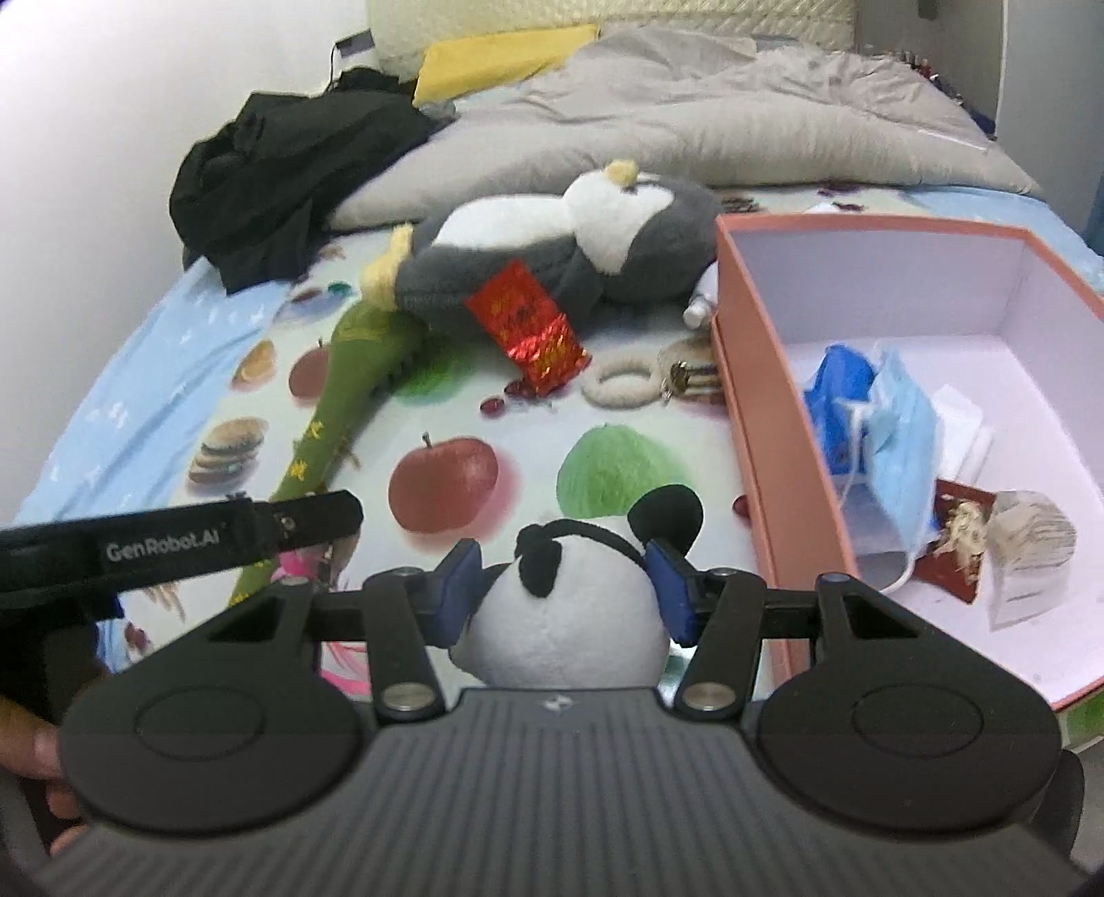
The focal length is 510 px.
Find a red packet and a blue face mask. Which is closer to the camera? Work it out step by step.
Red packet: at (530, 330), depth ≈ 40.5 cm
Blue face mask: at (897, 427), depth ≈ 25.0 cm
Compare the depths: 25.0 < 40.5
Closer to the camera: blue face mask
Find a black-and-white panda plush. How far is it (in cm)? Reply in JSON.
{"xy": [566, 628], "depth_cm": 11.6}
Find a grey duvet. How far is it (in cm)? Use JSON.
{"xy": [690, 118], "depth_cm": 58.5}
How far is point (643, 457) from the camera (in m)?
0.346
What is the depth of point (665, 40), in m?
0.873
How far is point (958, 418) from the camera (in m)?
0.292
